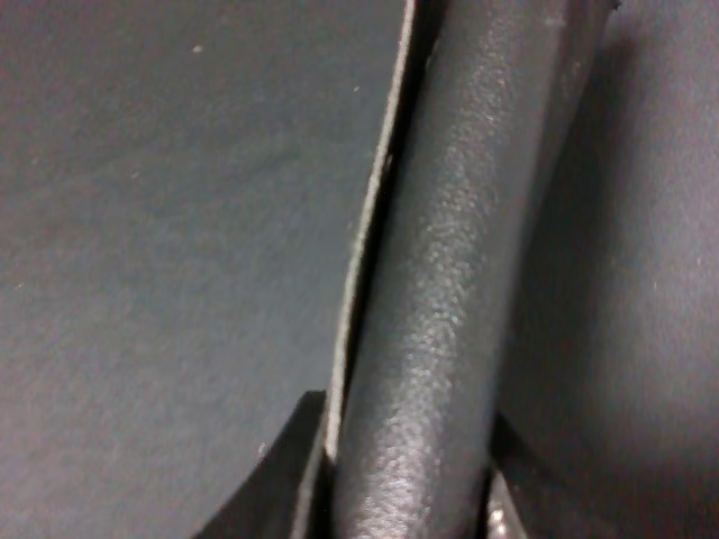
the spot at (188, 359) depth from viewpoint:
20.0 cm
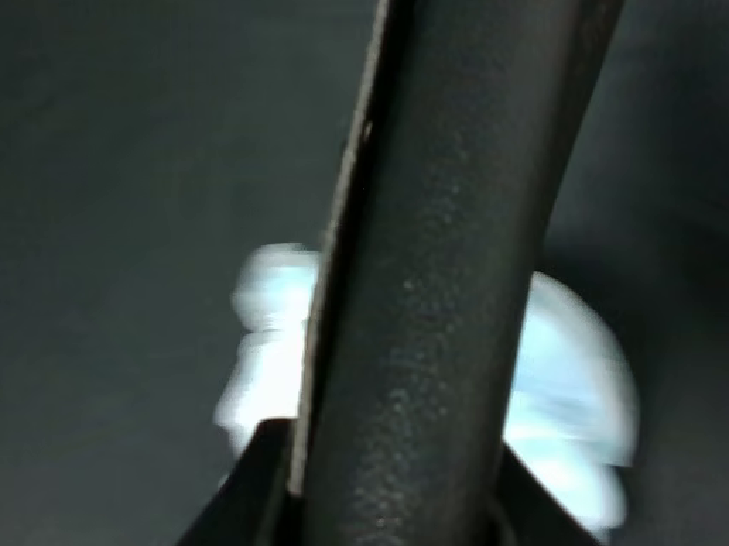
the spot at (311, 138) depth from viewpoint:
39.5 cm
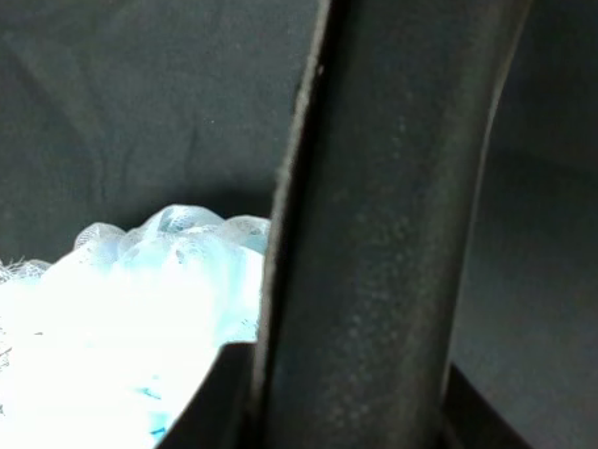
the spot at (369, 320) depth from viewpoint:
8.1 cm
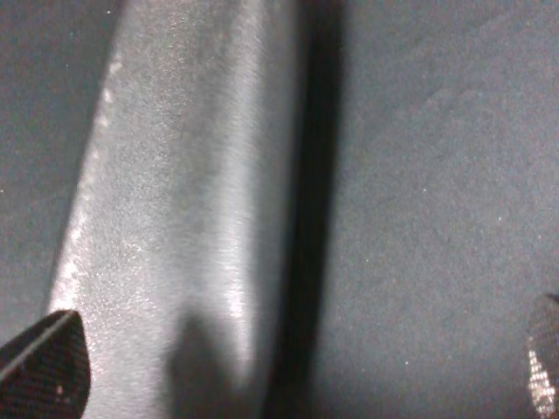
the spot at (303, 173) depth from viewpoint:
18.8 cm
